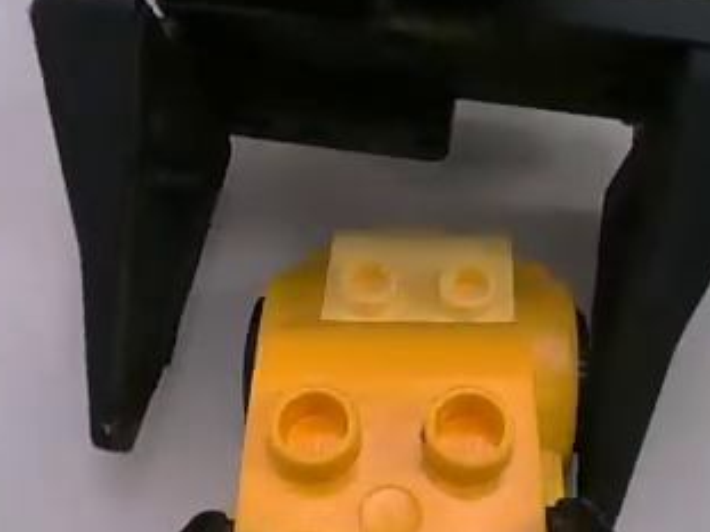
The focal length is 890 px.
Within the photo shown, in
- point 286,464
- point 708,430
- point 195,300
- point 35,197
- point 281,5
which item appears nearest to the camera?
point 286,464

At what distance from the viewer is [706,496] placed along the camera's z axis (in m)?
0.168

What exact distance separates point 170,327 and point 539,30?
0.293 ft

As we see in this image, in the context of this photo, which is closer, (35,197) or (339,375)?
(339,375)

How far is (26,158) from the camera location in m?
0.231

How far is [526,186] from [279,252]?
0.205ft

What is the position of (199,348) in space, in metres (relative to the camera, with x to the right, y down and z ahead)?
(-0.033, 0.018, 0.194)

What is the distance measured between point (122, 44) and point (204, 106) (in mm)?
34

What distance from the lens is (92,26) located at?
0.147m

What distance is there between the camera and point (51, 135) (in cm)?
23.5

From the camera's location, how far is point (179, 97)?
166 mm

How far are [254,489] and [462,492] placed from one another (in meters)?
0.022

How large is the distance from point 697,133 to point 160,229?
0.094m

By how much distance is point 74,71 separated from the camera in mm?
149

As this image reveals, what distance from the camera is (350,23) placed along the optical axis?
147mm

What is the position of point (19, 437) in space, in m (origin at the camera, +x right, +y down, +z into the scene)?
(-0.067, 0.034, 0.183)

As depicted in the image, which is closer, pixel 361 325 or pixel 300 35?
pixel 361 325

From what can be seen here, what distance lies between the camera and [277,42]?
0.162m

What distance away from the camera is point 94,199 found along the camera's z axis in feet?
0.496

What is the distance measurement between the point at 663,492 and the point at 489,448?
0.089 m

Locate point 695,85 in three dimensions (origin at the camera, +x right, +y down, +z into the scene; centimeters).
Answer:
(5.2, -2.8, 13.4)

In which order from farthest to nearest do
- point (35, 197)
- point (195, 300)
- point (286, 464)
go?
point (35, 197)
point (195, 300)
point (286, 464)
